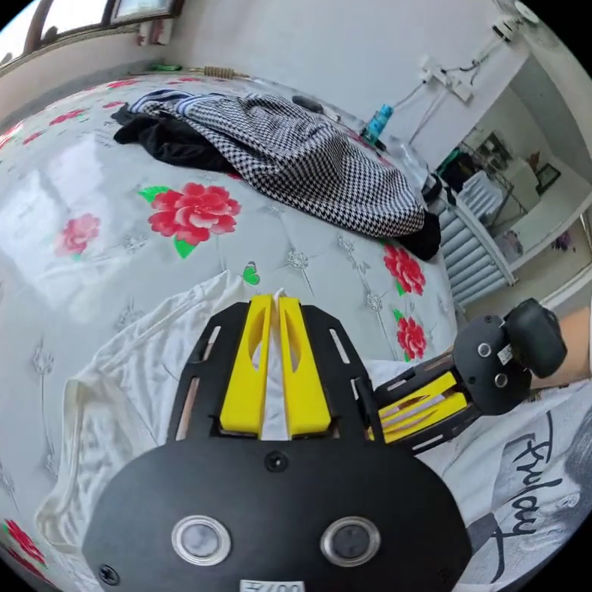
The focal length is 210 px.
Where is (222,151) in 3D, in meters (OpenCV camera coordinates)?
(-0.131, -0.265, 0.320)

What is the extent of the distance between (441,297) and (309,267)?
36.3 centimetres

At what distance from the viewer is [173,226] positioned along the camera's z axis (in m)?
0.25

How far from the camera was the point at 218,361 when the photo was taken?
7.7 centimetres

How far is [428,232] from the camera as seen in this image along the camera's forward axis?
480mm

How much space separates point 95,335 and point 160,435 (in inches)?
4.75

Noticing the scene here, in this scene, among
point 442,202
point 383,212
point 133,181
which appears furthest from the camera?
point 442,202

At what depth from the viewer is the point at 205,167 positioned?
330mm

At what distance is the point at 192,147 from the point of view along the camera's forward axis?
32.2cm

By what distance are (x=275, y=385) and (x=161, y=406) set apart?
0.11 m

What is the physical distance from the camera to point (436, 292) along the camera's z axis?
44.8 cm

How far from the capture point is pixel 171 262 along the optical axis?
0.23 meters

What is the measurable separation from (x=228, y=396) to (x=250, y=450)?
0.076 ft

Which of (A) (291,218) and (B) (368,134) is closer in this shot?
(A) (291,218)

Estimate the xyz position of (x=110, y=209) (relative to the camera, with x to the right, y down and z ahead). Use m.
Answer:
(-0.268, -0.128, 0.219)

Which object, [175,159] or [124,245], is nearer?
[124,245]

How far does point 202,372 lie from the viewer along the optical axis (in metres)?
0.07

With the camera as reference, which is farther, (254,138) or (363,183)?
(363,183)

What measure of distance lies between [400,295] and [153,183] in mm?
483

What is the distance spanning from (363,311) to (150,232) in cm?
32.4

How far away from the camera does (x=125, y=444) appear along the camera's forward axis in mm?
119

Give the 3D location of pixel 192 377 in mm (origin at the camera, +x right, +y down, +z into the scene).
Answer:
(-39, 31, 71)

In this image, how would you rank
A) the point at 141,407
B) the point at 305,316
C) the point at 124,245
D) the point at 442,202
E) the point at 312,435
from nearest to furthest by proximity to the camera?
the point at 312,435 → the point at 305,316 → the point at 141,407 → the point at 124,245 → the point at 442,202
